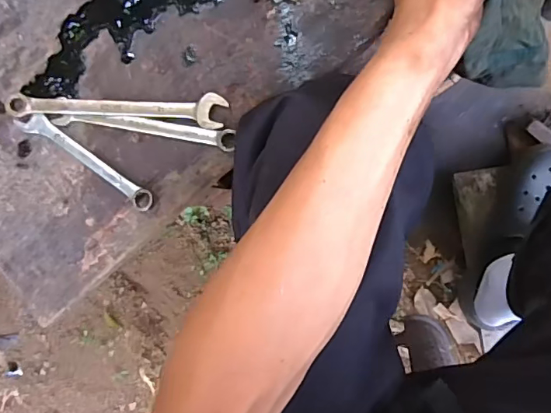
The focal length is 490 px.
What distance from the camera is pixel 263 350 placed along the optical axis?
0.889 ft

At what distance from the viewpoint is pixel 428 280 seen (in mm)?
811

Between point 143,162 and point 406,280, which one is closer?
point 143,162

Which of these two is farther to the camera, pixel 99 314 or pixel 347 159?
pixel 99 314

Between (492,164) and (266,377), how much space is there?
60.5 centimetres

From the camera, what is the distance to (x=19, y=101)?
1.393 ft

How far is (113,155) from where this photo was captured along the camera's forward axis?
430mm

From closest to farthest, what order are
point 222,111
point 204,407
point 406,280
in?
point 204,407 → point 222,111 → point 406,280

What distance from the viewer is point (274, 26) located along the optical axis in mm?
407

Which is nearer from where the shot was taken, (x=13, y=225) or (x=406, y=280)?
(x=13, y=225)

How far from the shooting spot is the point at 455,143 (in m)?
0.754

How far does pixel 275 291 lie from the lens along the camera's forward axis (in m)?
0.269

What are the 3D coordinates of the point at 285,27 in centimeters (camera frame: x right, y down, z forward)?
(1.0, -14.9, 40.7)

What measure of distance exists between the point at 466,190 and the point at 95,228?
540 mm

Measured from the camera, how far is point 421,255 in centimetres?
80.7

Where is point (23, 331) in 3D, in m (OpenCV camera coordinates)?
(-0.443, 0.221, 0.907)

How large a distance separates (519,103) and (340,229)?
63.1 centimetres

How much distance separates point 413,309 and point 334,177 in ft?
2.044

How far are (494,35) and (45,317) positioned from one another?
1.404 feet

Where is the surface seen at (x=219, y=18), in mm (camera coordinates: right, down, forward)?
(-45, -157, 412)

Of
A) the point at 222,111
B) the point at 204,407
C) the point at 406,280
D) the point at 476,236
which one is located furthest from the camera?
the point at 406,280

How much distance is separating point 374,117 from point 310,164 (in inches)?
1.70

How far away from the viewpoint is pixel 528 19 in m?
0.336
